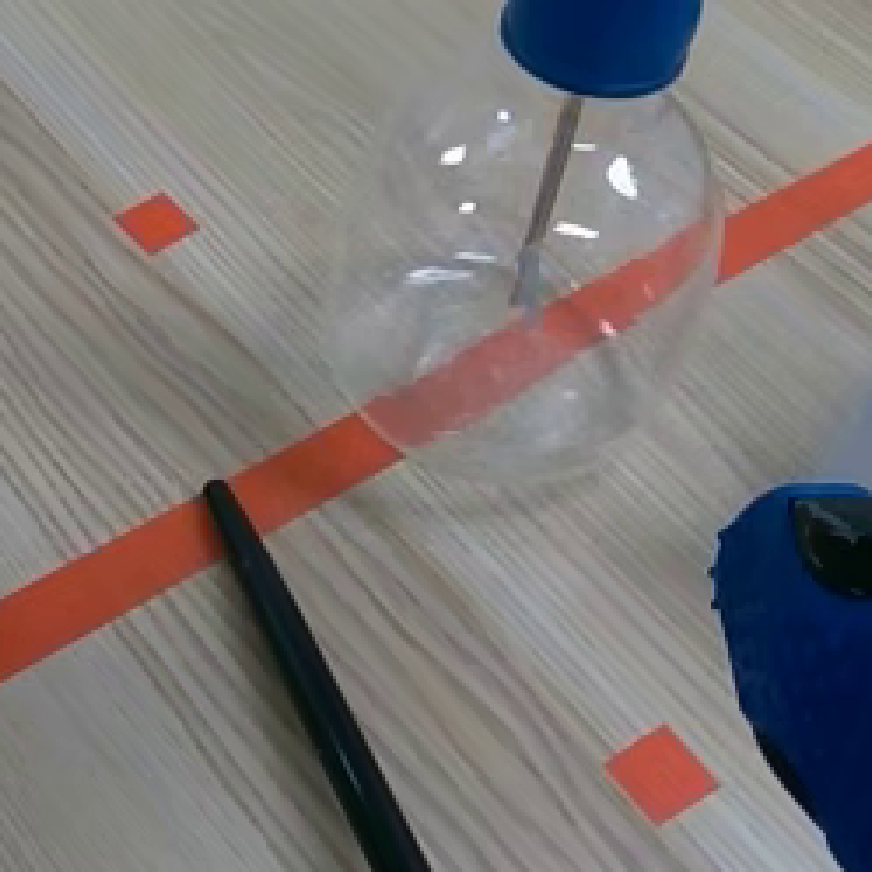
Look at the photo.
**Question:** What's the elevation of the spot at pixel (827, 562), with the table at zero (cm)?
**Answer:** 20.8 cm

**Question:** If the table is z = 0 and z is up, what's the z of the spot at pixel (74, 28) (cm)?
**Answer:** 0.0 cm

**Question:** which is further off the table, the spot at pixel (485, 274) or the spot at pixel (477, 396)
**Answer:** the spot at pixel (485, 274)

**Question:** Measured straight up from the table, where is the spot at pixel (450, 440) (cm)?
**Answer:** 1.8 cm

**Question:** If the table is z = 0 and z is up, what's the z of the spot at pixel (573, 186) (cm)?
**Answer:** 9.0 cm

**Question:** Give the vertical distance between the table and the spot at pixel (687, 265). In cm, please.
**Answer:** 7.0 cm

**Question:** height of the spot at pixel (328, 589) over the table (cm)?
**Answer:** 0.0 cm

